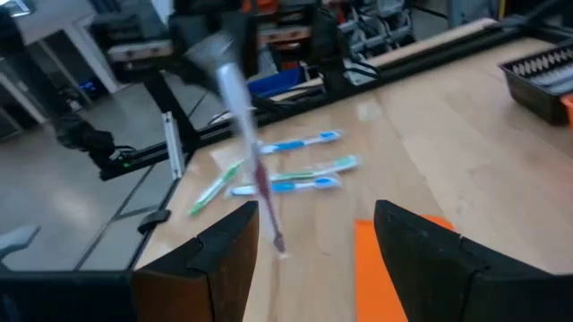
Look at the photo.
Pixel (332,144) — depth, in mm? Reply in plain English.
From where the picture was taken, pixel (332,144) is about 492 millimeters away.
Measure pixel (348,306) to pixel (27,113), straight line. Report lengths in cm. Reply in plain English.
The distance from pixel (348,306) to pixel (27,113) is 648.9 centimeters.
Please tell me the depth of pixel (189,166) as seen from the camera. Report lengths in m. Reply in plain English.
The camera is separated from pixel (189,166) by 0.630 meters.
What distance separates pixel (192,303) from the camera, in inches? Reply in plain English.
The depth of pixel (192,303) is 2.0 inches.
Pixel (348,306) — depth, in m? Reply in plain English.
The z-distance from the camera to pixel (348,306) is 0.262 meters.
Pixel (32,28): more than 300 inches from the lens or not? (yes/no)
no
